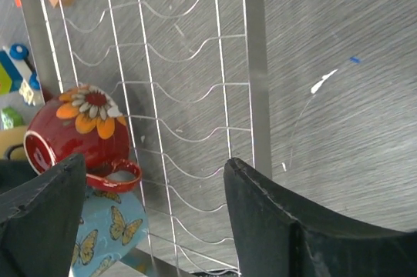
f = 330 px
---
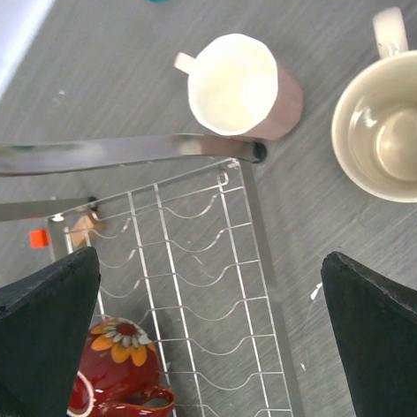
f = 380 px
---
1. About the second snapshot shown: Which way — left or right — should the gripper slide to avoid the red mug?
Right.
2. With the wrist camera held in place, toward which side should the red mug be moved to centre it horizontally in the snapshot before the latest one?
Right.
